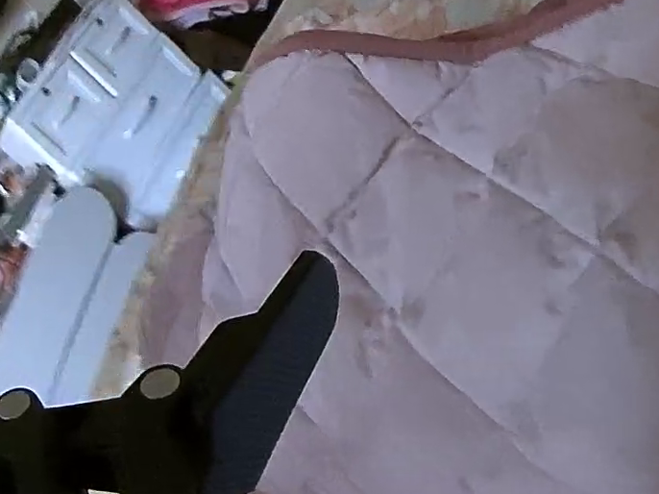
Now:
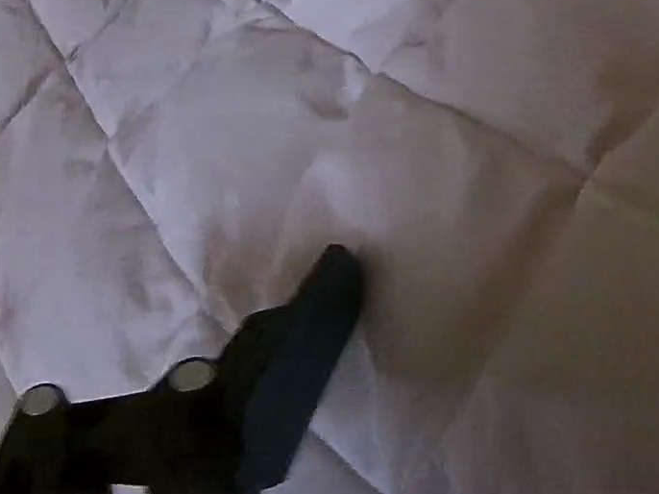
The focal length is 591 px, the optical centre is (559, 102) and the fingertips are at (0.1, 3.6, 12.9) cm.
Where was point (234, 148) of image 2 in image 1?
[605, 156]
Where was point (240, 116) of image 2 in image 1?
[610, 142]
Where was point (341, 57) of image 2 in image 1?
out of view
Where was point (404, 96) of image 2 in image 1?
out of view
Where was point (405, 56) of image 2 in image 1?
out of view
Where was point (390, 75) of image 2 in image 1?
out of view
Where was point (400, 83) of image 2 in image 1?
out of view
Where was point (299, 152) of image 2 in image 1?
[654, 152]
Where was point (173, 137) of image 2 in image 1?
[553, 157]
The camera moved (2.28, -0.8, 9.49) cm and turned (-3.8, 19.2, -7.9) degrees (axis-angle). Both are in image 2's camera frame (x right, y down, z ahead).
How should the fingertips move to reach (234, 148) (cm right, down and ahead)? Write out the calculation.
Same point in image 1: (605, 156)
Lens distortion: too large to triangulate
Depth ≈ 14.1 cm
Right of the camera ≈ -8.7 cm
Down from the camera ≈ 1.2 cm
From the fingertips = (right, down, depth) - fingertips = (-8.7, 1.2, 14.1) - (0.1, 3.6, 12.9) = (-8.8, -2.4, 1.2) cm
If I closed now, would that point be between the fingertips? no
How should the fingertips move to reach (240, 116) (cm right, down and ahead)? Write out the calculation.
Same point in image 1: (610, 142)
Lens distortion: too large to triangulate
Depth ≈ 14.7 cm
Right of the camera ≈ -8.9 cm
Down from the camera ≈ 0.4 cm
From the fingertips = (right, down, depth) - fingertips = (-8.9, 0.4, 14.7) - (0.1, 3.6, 12.9) = (-9.0, -3.2, 1.8) cm
If I closed now, would that point be between the fingertips? no
